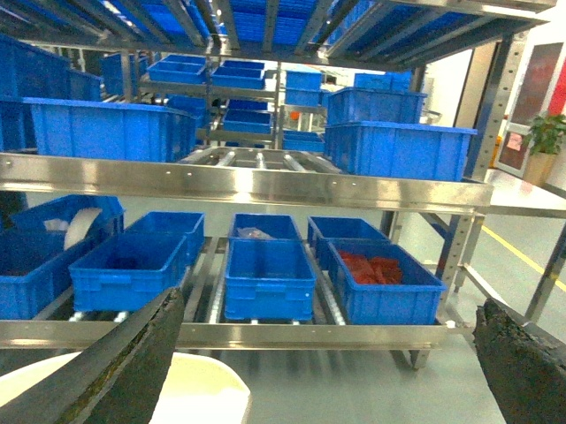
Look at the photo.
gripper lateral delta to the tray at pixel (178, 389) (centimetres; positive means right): -9.1
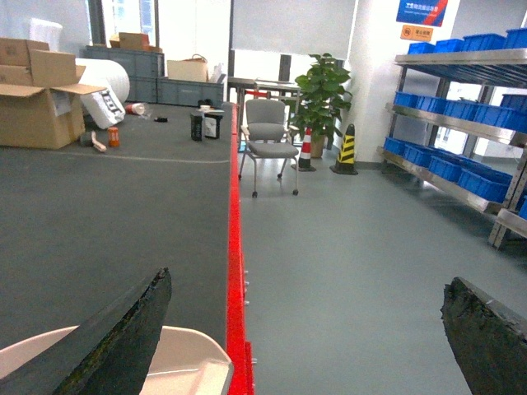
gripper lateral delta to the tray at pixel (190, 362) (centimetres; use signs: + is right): -7.6
